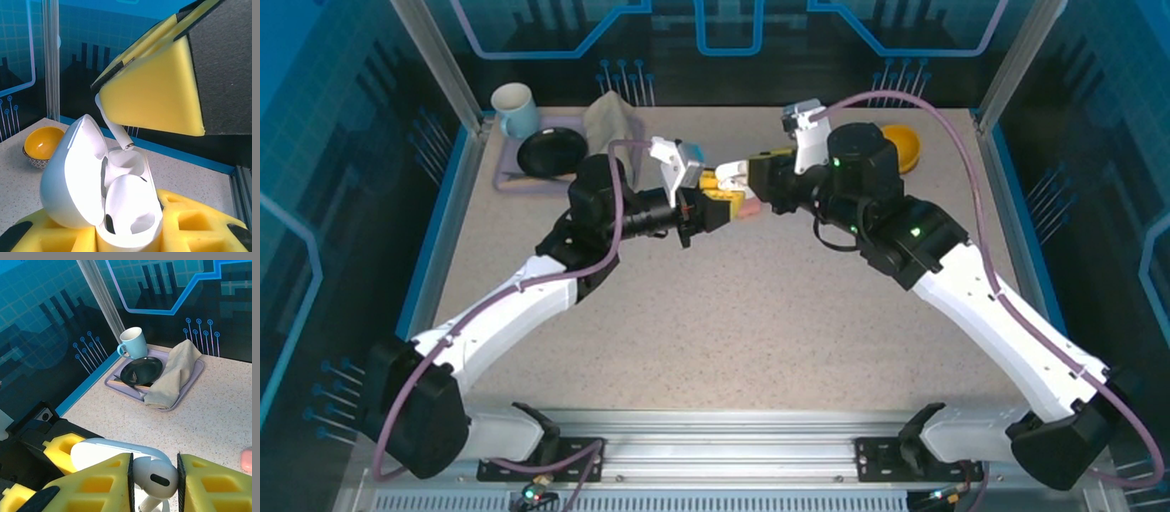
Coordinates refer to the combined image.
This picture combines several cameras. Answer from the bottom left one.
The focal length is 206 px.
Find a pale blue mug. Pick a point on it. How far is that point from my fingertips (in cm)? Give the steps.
Where the fingertips would meet: at (156, 464), depth: about 9.3 cm
Pale blue mug: at (133, 342), depth: about 71.0 cm
Ahead = object depth - fingertip depth = 71.0 - 9.3 = 61.7 cm
Right of the fingertips: about -7.0 cm
Down from the fingertips: about -19.1 cm
Distance = sqrt(ahead^2 + right^2 + down^2) = sqrt(61.7^2 + (-7.0)^2 + (-19.1)^2) = 65.0 cm
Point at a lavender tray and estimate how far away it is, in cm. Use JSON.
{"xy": [193, 380], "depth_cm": 62.5}
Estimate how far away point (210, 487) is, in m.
0.07
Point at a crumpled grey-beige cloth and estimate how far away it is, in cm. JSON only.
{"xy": [173, 373], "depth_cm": 59.5}
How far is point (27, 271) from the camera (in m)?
0.59
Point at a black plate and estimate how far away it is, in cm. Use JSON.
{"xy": [141, 370], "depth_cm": 72.0}
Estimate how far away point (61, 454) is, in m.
0.13
